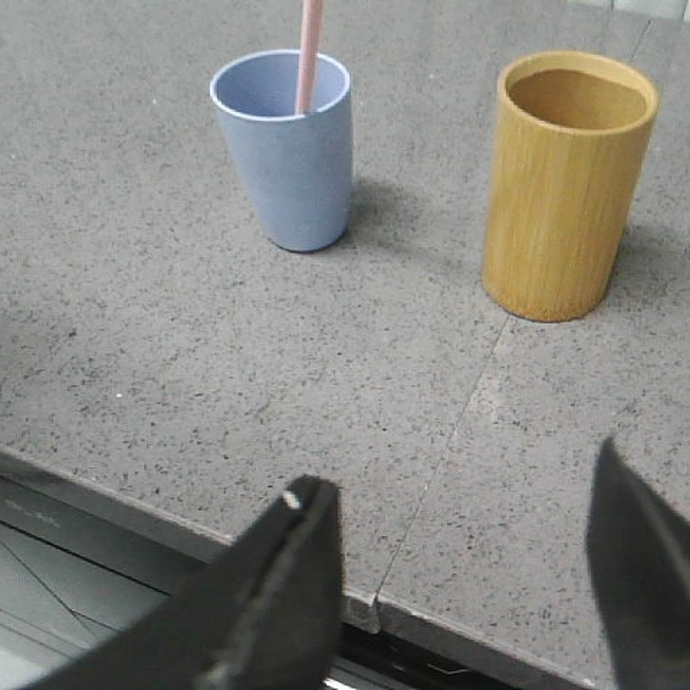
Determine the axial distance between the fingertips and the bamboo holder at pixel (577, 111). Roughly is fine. 0.32 metres more.
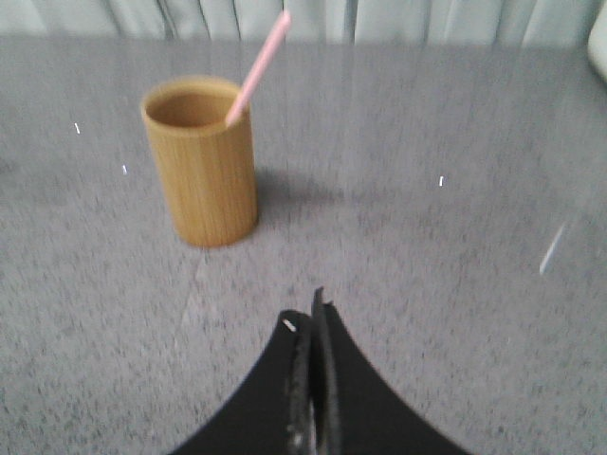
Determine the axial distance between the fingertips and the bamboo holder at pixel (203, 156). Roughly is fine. 0.24 metres more.
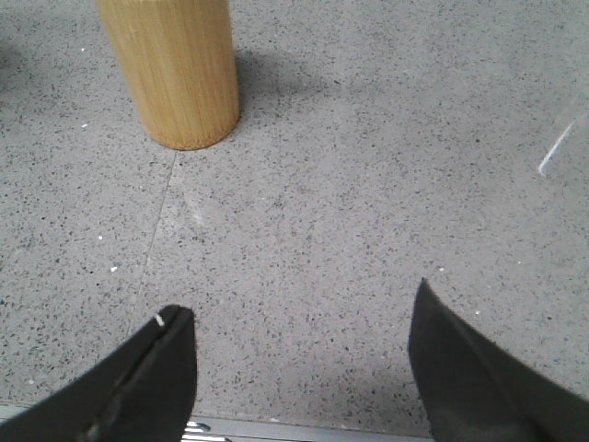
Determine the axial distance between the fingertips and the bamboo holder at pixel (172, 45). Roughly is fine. 0.19 metres more.
